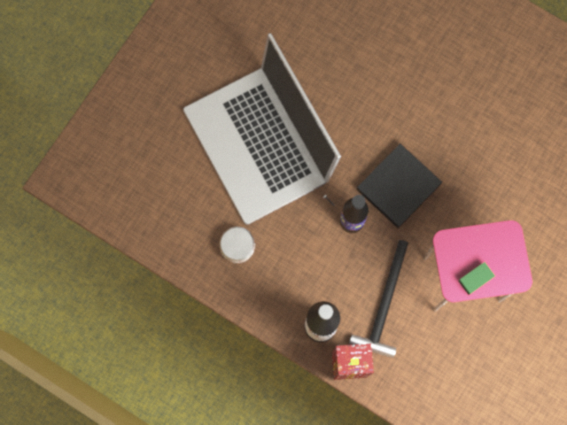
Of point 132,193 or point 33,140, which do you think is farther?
point 33,140

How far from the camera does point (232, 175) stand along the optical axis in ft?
8.948

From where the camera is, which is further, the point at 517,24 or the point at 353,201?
the point at 517,24

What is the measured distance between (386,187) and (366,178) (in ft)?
0.179

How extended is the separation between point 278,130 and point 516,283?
2.363 ft

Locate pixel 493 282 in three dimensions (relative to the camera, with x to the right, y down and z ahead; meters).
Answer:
(0.460, 0.154, 2.411)

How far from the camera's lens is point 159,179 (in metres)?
2.737

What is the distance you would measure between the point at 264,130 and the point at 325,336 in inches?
22.15

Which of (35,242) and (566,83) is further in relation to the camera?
(35,242)

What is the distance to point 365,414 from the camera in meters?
3.387

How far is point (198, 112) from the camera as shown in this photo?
276.1 centimetres

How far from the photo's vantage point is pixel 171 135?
2.760m

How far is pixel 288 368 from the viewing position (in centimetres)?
341.5

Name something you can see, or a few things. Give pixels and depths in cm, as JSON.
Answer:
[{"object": "bottle", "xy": [322, 321], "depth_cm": 242.7}, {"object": "block", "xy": [477, 278], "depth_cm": 238.5}]

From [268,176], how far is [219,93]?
249 mm

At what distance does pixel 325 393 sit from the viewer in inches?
133.85

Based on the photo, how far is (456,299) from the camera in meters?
2.403

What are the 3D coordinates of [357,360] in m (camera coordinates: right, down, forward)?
(0.165, 0.331, 2.457)
